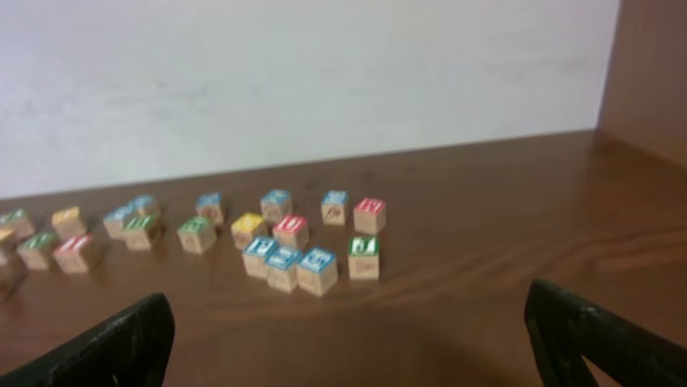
By how much does the camera's distance to point (411, 76) exceed its distance to point (553, 345)?
a. 1.66 m b. 0.91 m c. 0.50 m

c

Quick one: depth of point (565, 79)?
a. 0.34 m b. 0.61 m

b

Looking at this photo, what's the depth of point (564, 317)?
a. 0.08 m b. 0.04 m

a

From where the camera sits, does point (161, 149) lie nearer than point (426, 255)?
a. Yes b. No

b

What depth would a depth sensor at the camera report for point (105, 257)?
a. 0.42 m b. 0.12 m c. 0.18 m d. 0.28 m

a

In three-dimensional space, how far apart are point (105, 257) and point (565, 79)?
a. 1.14 m b. 0.76 m

b

Find the real distance, not the image one, between point (426, 255) and point (411, 76).
a. 0.33 m b. 1.19 m c. 0.62 m

a

